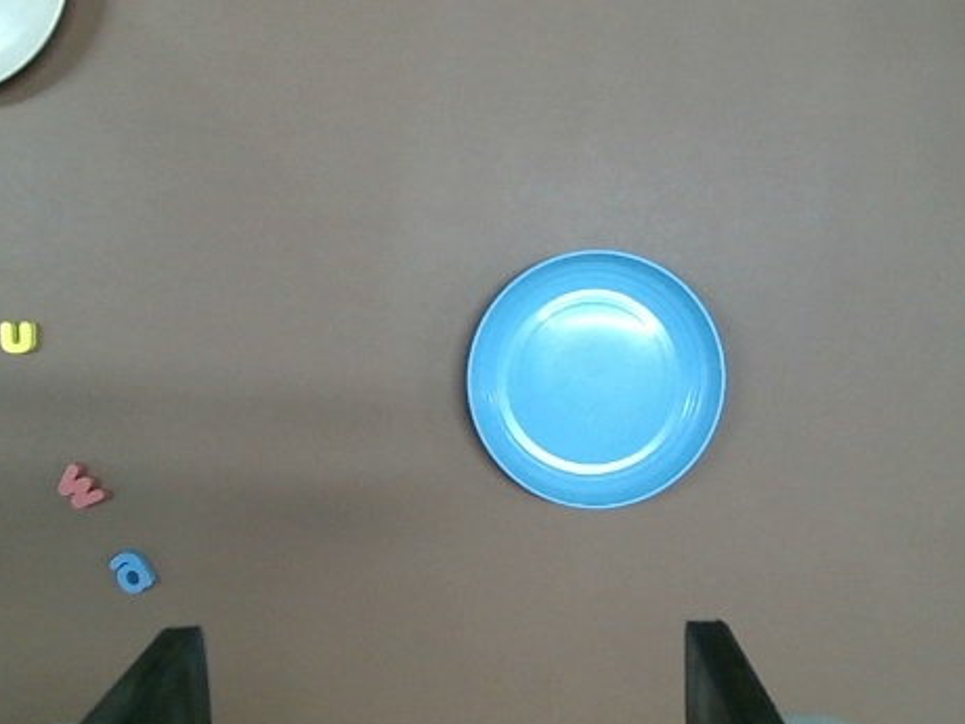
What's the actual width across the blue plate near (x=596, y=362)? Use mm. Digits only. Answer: 196
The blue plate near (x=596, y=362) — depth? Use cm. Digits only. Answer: 63.5
